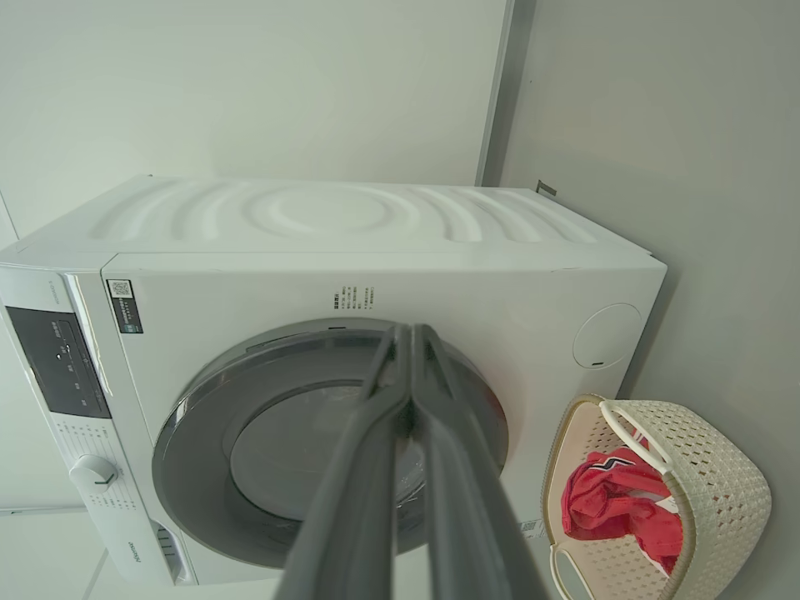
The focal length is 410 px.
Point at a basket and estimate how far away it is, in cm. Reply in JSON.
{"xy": [712, 477], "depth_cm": 41.9}
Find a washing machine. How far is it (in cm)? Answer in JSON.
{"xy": [201, 301], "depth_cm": 44.7}
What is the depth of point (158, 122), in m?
0.86
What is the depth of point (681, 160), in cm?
57.0
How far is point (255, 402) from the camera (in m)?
0.50
